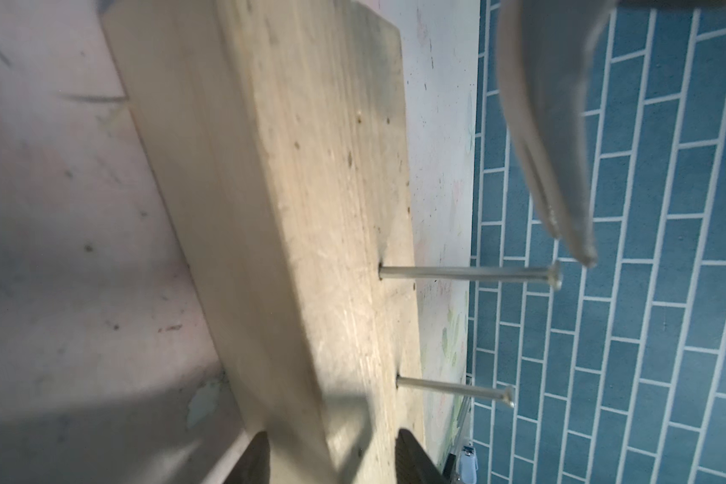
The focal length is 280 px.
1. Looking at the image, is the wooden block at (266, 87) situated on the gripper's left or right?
Left, I think.
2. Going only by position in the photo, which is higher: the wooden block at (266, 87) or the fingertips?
The wooden block at (266, 87) is higher in the photo.
